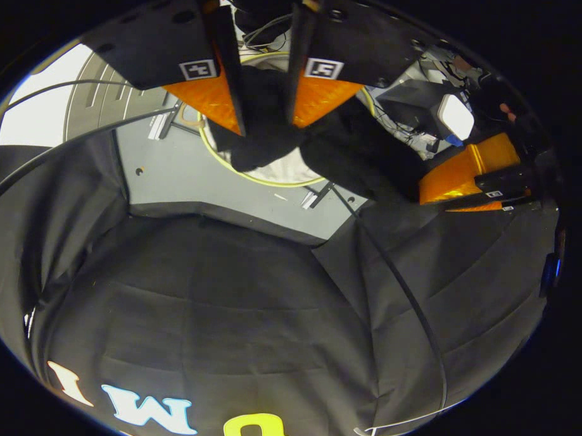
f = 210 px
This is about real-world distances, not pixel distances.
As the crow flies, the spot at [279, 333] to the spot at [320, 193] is 71.6 centimeters.
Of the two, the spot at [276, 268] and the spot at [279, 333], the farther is the spot at [276, 268].
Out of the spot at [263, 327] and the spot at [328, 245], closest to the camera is the spot at [263, 327].
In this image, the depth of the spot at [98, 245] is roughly 59.5 centimeters.
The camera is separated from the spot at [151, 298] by 56.8 centimeters.
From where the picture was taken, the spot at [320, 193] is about 93.7 centimeters away.
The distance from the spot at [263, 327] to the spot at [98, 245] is 83.8 centimeters.
